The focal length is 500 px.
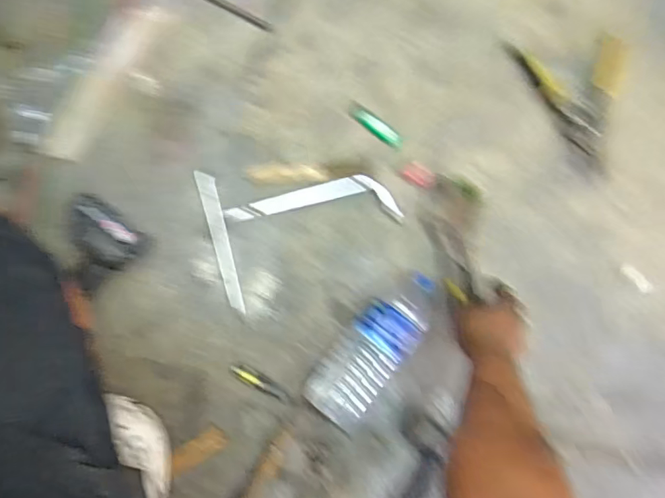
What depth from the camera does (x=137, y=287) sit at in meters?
0.72

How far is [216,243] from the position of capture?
75.0 centimetres

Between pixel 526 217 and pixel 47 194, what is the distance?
0.78 metres

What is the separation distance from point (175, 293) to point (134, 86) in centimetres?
32.9

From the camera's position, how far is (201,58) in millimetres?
756

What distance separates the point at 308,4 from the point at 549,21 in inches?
15.84

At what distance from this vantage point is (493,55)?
2.802 feet

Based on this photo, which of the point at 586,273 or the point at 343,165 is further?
the point at 586,273

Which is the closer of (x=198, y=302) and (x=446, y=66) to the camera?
(x=198, y=302)

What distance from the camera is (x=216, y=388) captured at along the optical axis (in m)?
0.74

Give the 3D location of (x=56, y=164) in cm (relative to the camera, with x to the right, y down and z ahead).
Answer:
(-41.3, -12.7, 68.5)

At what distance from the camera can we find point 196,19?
0.75 m

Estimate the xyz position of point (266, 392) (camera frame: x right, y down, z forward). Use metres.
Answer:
(-0.104, 0.219, 0.753)

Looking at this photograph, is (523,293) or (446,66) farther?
(523,293)

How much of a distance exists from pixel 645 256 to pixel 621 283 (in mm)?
264

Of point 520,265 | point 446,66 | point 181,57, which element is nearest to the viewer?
point 181,57

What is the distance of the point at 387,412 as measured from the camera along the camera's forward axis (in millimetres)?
820

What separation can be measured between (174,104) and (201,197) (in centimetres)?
15.5

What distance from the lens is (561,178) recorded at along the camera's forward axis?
2.903 feet

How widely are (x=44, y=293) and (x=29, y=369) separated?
7.3 cm

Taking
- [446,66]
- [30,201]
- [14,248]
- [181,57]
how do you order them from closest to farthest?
[14,248] < [30,201] < [181,57] < [446,66]

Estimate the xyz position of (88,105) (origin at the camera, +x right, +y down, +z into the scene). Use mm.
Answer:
(-370, -220, 704)

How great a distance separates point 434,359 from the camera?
0.81 metres
